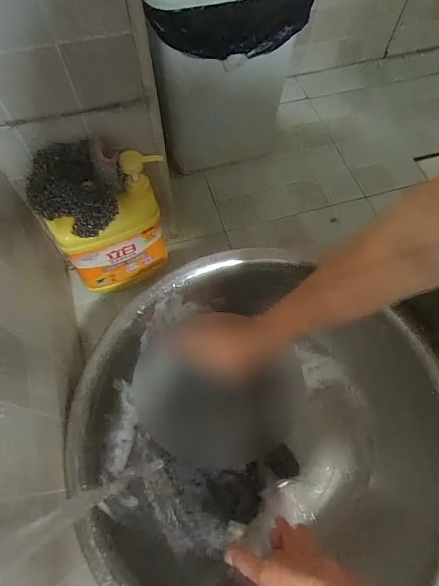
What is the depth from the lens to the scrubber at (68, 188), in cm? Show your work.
Edge pixels: (82, 139), (83, 238)
Real size across the line of sight ≈ 12.3 cm
Apparent size = √((83 - 82)² + (238 - 139)²) = 99 px
Focal length ≈ 370 px
Distance from the camera = focal length · real size / apparent size = 370 · 12.3 / 99 = 46.0 cm
